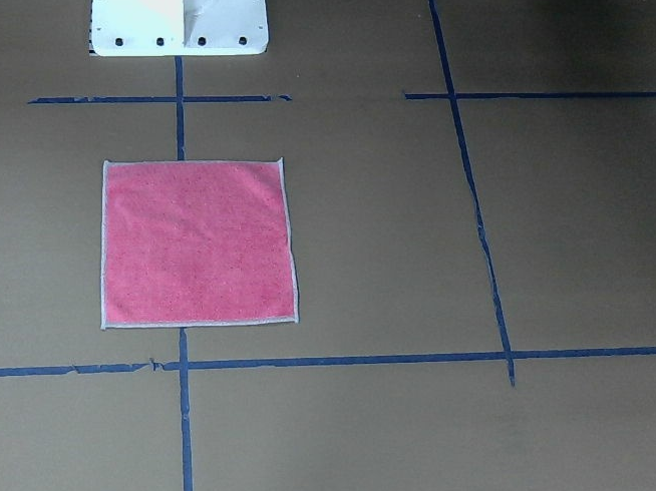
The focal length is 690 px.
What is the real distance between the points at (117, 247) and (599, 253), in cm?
63.9
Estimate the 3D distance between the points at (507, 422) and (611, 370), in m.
0.155
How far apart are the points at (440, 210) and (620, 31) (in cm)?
46.1
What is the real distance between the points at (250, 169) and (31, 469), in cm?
47.4
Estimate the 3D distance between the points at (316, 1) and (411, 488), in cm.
73.9
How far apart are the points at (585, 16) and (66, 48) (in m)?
0.813
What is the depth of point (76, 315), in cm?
85.5
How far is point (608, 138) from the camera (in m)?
1.008
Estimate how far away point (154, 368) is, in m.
0.831
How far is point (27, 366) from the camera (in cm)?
82.3
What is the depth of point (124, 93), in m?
1.004
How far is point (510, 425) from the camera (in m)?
0.821
